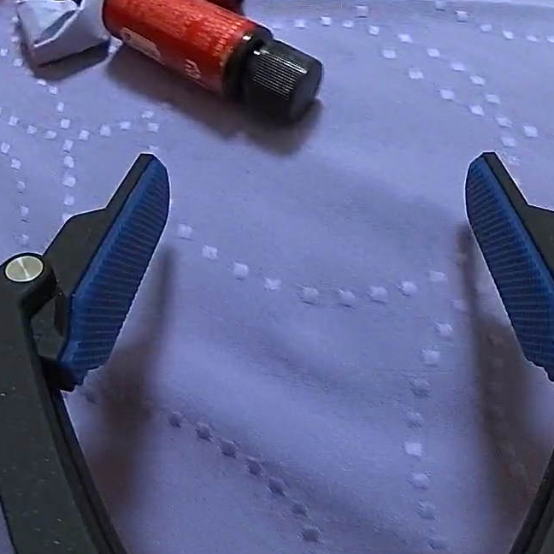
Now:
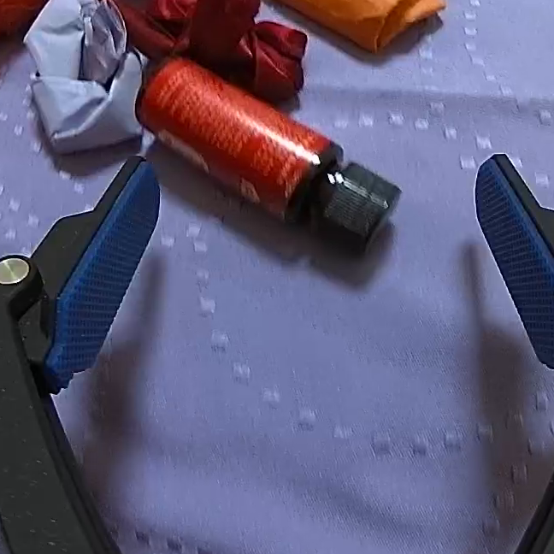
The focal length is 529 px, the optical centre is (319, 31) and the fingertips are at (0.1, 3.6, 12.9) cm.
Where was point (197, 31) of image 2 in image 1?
out of view
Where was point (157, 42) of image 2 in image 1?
out of view
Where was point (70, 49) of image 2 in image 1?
out of view
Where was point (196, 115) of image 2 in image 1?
[149, 9]
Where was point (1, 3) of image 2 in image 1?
out of view
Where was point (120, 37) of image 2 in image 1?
out of view
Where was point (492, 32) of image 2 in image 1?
out of view
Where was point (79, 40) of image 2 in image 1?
out of view
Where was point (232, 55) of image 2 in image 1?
out of view
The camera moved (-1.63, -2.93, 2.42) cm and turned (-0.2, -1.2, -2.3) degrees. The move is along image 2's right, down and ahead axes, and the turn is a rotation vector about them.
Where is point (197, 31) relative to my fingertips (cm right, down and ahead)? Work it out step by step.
In image 1: out of view, so can't triangulate
Depth by eye ≈ 14.5 cm
Right of the camera = (x - centre x) · depth / focal length = (197 - 319) · 14.5 / 529 = -3.3 cm
Down from the camera = (y - centre y) · depth / focal length = (31 - 31) · 14.5 / 529 = 0.0 cm
From the fingertips = (right, down, depth) - fingertips = (-3.3, 0.0, 14.5) - (0.1, 3.6, 12.9) = (-3.4, -3.6, 1.6) cm
Would closing now pinch that exact spot? no
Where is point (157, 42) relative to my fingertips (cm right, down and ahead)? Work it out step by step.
In image 1: out of view, so can't triangulate
Depth by eye ≈ 14.9 cm
Right of the camera = (x - centre x) · depth / focal length = (157 - 319) · 14.9 / 529 = -4.6 cm
Down from the camera = (y - centre y) · depth / focal length = (42 - 31) · 14.9 / 529 = 0.3 cm
From the fingertips = (right, down, depth) - fingertips = (-4.6, 0.3, 14.9) - (0.1, 3.6, 12.9) = (-4.7, -3.3, 2.0) cm
Would closing now pinch that exact spot? no
